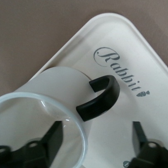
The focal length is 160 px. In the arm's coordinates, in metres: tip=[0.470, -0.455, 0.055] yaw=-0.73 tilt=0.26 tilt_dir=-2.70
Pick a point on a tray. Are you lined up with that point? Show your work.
Tray: pixel (160, 96)
Spot straight below the gripper: (103, 104)
Gap right in the picture ≈ 0.074 m
Gap up in the picture ≈ 0.015 m
Picture right, in the arm's axes = (cos(yaw), sin(yaw)) = (cos(-0.73), sin(-0.73)) = (0.745, -0.667)
Picture up, in the arm's axes = (-sin(yaw), cos(yaw)) = (0.667, 0.745)
Move = gap right × picture right + gap up × picture up = 0.074 × (0.745, -0.667) + 0.015 × (0.667, 0.745) = (0.065, -0.038) m
Target = tip + move = (0.470, -0.455) + (0.065, -0.038) = (0.535, -0.493) m
Distance to move = √(0.065² + (-0.038)²) = 0.075 m
Lined up (within 0.02 m)? 0.075 ≥ 0.02, so no
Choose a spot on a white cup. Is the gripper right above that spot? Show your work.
White cup: pixel (52, 88)
Spot straight below the gripper: (103, 104)
Gap right in the picture ≈ -0.038 m
Gap up in the picture ≈ 0.053 m
Picture right, in the arm's axes = (cos(yaw), sin(yaw)) = (cos(-0.73), sin(-0.73)) = (0.745, -0.667)
Picture up, in the arm's axes = (-sin(yaw), cos(yaw)) = (0.667, 0.745)
Move = gap right × picture right + gap up × picture up = -0.038 × (0.745, -0.667) + 0.053 × (0.667, 0.745) = (0.007, 0.065) m
Target = tip + move = (0.470, -0.455) + (0.007, 0.065) = (0.477, -0.390) m
Distance to move = √(0.007² + 0.065²) = 0.065 m
Lined up (within 0.02 m)? 0.065 ≥ 0.02, so no
